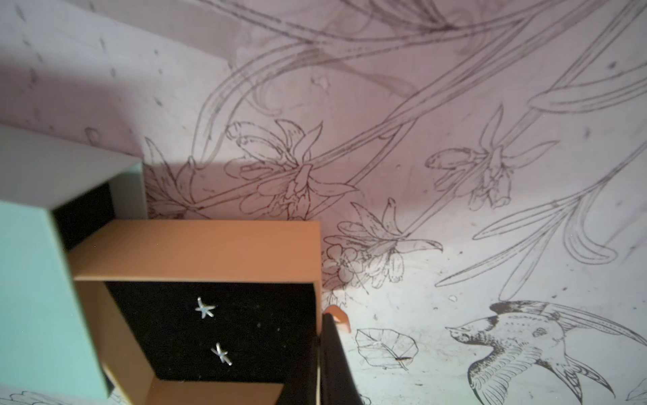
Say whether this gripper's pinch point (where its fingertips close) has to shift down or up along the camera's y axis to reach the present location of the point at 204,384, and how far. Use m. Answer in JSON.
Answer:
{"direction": "down", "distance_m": 0.040}

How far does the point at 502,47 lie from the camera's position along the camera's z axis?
72 millimetres

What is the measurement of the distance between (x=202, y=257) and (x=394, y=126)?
0.261ft

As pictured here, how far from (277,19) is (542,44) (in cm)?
8.4

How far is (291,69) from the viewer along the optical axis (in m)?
0.075

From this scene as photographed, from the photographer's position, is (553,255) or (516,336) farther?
(516,336)

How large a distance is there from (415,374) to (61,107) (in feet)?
0.716

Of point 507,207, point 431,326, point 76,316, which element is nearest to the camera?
point 76,316

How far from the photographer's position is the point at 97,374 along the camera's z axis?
3.33 inches

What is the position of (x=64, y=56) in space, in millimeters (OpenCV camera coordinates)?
(-83, -43, 74)

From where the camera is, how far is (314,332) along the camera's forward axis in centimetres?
8.3

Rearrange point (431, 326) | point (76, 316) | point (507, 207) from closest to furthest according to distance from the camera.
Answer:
point (76, 316), point (507, 207), point (431, 326)

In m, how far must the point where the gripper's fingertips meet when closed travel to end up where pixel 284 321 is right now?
0.015

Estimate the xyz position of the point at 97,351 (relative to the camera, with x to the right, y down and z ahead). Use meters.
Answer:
(-0.083, 0.054, 0.086)

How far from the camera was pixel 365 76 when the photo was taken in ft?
0.248

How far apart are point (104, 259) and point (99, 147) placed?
0.041 meters

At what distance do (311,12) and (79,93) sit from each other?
84mm

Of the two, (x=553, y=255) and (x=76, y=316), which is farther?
(x=553, y=255)

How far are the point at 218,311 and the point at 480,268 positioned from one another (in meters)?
0.122

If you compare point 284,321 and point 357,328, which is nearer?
point 284,321

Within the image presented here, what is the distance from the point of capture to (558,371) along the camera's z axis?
0.479 feet

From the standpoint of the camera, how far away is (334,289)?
117mm

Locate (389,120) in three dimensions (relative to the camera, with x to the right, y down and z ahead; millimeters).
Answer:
(26, -26, 82)

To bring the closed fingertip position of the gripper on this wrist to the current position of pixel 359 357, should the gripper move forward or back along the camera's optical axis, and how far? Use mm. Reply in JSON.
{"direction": "forward", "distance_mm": 46}

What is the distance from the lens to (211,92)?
7.8 centimetres

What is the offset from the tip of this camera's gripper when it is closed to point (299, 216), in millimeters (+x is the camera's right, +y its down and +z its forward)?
(-9, -43, 4)

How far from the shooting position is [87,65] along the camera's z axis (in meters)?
0.075
